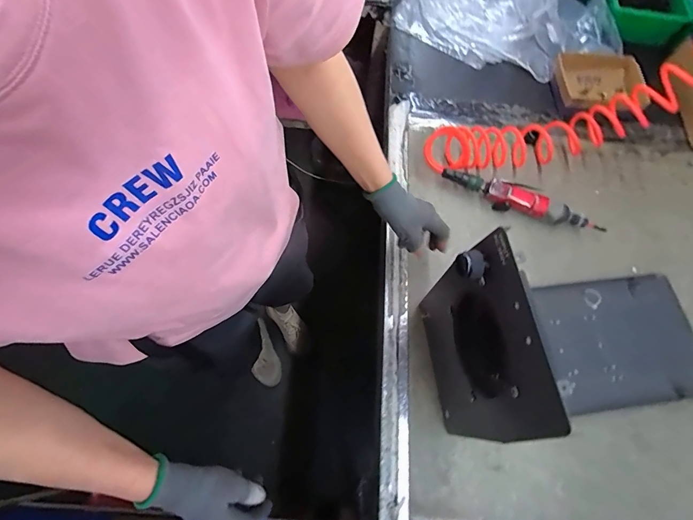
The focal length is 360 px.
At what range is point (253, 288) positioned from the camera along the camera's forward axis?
392 millimetres

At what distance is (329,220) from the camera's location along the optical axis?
1388mm

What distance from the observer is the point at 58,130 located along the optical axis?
170 mm

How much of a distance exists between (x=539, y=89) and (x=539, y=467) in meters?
0.739

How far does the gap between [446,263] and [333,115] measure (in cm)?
32.4

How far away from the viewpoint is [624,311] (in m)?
0.605

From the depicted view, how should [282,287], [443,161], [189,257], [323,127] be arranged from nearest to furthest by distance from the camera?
1. [189,257]
2. [323,127]
3. [443,161]
4. [282,287]

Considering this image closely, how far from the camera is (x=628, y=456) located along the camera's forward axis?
524mm

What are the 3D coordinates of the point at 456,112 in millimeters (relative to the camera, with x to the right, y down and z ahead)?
(227, -304, 750)

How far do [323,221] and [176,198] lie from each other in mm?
1162

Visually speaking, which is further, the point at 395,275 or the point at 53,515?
the point at 53,515

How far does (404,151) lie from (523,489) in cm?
58.1

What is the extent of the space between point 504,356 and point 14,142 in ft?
1.230

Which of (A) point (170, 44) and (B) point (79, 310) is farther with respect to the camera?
(B) point (79, 310)

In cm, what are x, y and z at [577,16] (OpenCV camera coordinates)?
(55.6, -58.5, 87.7)

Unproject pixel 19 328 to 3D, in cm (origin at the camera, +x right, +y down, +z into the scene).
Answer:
(-19.8, 4.1, 22.0)

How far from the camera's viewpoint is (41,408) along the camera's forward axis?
1.106 feet

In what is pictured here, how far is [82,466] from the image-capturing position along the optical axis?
0.335 meters

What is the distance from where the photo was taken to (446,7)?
0.848 meters

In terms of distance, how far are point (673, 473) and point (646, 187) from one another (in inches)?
19.50

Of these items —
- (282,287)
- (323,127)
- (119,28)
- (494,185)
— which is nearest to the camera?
(119,28)

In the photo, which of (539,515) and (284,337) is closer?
(539,515)

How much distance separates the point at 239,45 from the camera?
0.228 m
